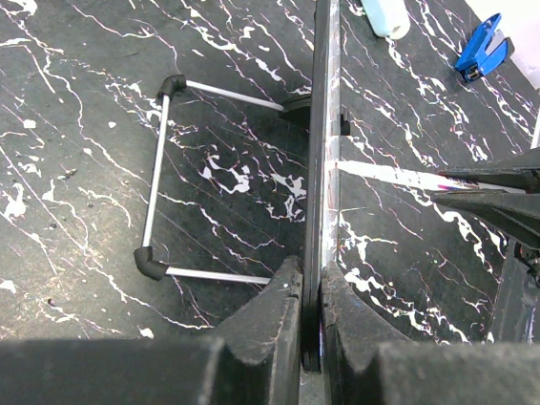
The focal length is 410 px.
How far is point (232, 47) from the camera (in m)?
0.36
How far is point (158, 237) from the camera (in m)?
0.29
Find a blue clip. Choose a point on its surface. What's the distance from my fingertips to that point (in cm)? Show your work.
Where the fingertips would meet: pixel (310, 267), depth ≈ 14.9 cm
Blue clip: pixel (488, 51), depth ≈ 59.6 cm
Forward = object depth - fingertip depth = 59.6 - 14.9 = 44.7 cm
Right of the fingertips ≈ 25.3 cm
Down from the fingertips ≈ -26.1 cm
Straight-line distance = √(forward² + right² + down²) = √(44.7² + 25.3² + (-26.1)²) = 57.6 cm
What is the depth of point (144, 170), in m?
0.29
